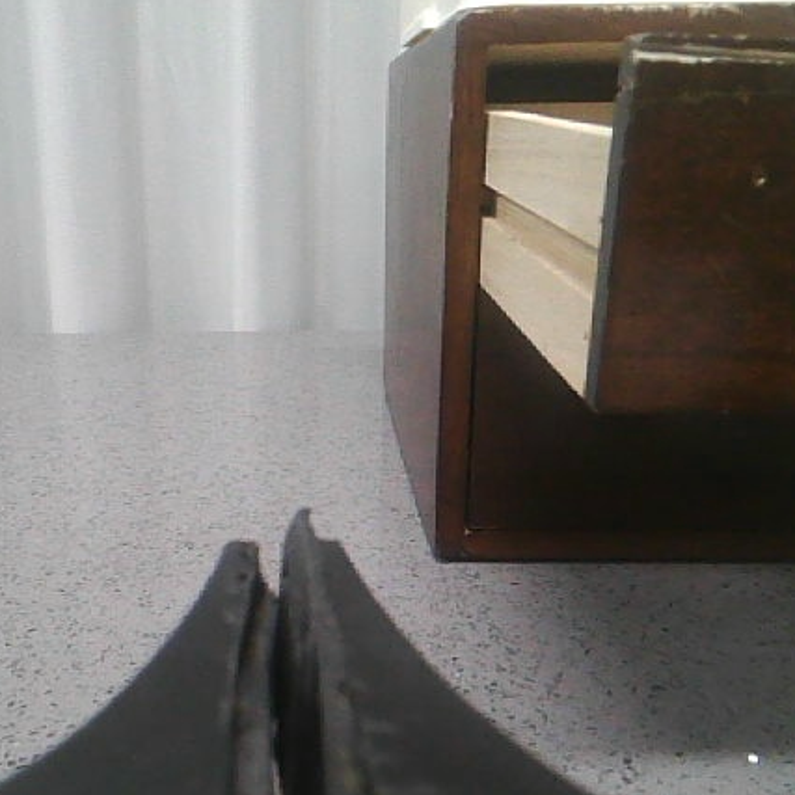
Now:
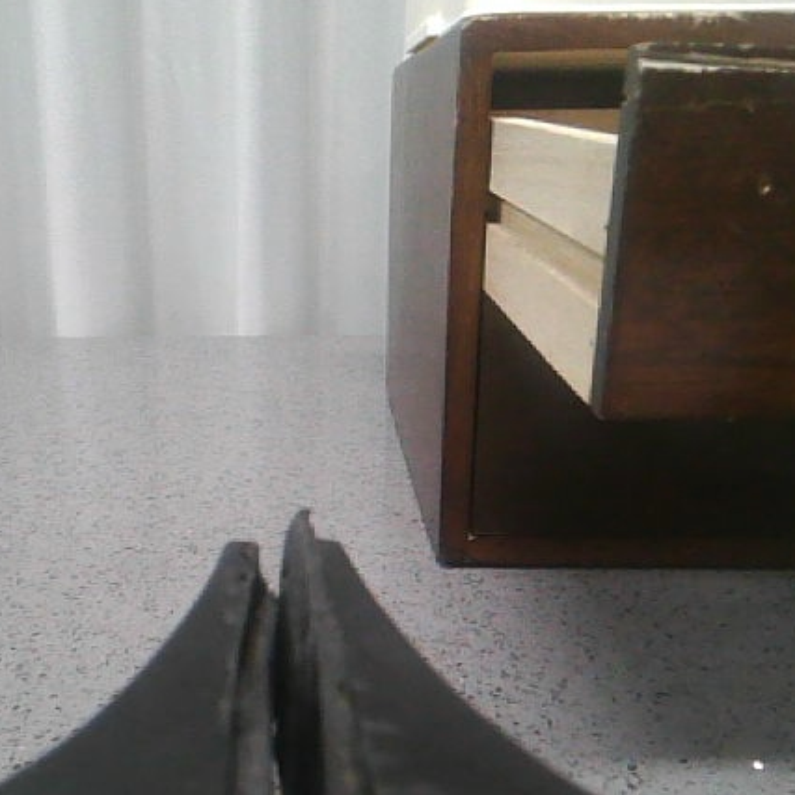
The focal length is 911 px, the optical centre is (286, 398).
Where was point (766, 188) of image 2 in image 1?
[761, 180]
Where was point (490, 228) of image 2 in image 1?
[486, 222]
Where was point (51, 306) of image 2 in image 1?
[47, 302]
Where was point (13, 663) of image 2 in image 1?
[8, 660]
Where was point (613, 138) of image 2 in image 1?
[608, 131]
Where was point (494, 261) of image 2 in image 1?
[489, 255]
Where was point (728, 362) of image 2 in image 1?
[723, 354]
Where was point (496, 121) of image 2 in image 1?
[491, 115]
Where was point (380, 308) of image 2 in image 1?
[377, 303]
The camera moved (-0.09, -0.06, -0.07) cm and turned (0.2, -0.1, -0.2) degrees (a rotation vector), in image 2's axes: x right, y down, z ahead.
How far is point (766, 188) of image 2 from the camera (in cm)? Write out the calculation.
Same point in image 1: (761, 180)
Lens distortion: small
With the camera's turn undone = (761, 180) rotated by (-0.2, 0.1, 0.2) degrees = (763, 185)
Shift in x = 763 − 766 = -3 px, too small to triangulate
Depth ≈ 18.9 cm
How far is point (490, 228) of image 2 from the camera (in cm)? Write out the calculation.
Same point in image 1: (486, 222)
Lens distortion: small
With the camera's turn undone = (486, 222) rotated by (-0.2, 0.1, 0.2) degrees = (488, 226)
Shift in x = 488 − 490 = -2 px, too small to triangulate
Depth ≈ 32.8 cm
